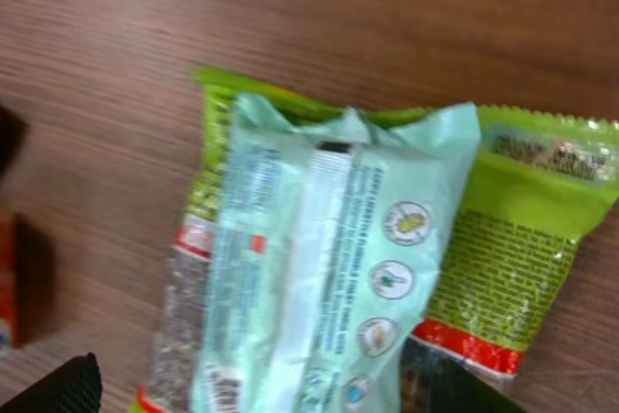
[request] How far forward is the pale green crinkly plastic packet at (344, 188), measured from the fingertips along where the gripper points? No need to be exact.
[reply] 6 cm
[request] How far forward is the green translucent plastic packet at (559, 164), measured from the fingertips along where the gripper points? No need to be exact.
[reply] 7 cm
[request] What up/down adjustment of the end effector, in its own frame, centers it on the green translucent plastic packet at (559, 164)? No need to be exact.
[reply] 2 cm up
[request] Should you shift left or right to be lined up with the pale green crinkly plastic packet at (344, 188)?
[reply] Right
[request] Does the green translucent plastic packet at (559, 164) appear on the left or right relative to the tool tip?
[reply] Right
